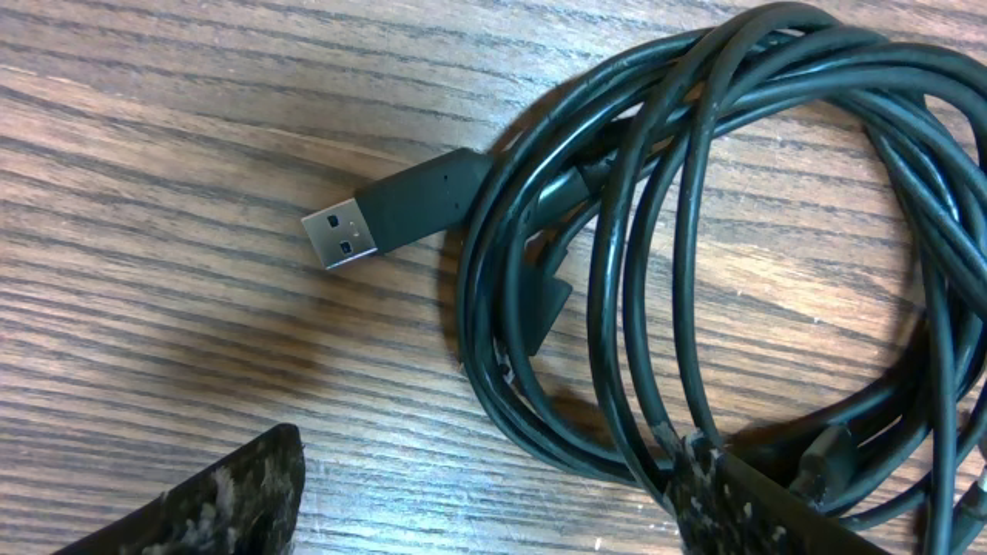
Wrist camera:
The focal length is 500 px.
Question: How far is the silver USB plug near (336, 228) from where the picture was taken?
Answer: The silver USB plug near (336, 228) sits about 4.1 inches away.

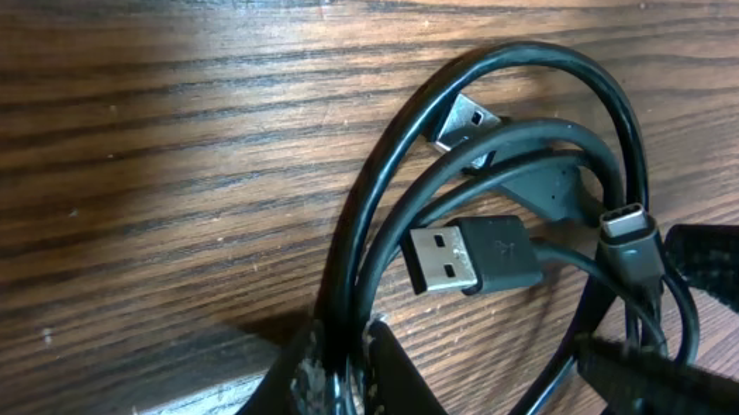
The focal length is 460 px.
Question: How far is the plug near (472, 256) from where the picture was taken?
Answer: The plug near (472, 256) sits about 3.6 inches away.

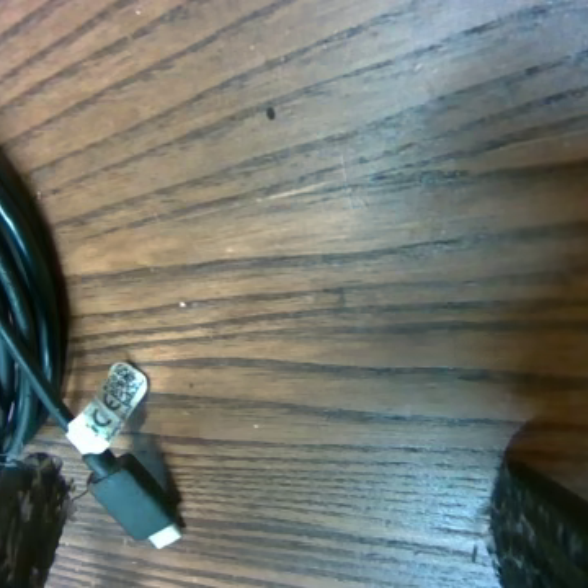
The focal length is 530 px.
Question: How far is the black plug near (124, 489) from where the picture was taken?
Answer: The black plug near (124, 489) sits about 5.0 inches away.

